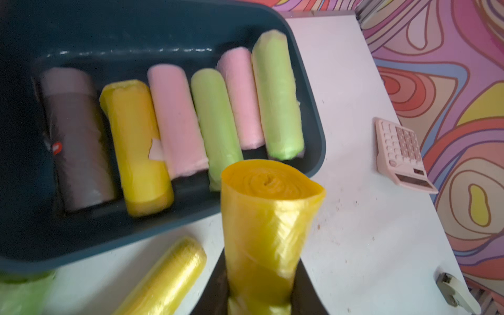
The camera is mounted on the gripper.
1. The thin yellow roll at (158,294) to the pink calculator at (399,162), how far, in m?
Approx. 0.454 meters
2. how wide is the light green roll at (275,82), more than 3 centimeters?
Yes
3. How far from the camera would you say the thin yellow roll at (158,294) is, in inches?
Approx. 7.0 inches
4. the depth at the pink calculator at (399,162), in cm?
Approx. 36.2 centimeters
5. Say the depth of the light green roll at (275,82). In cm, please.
Approx. 22.4 centimeters
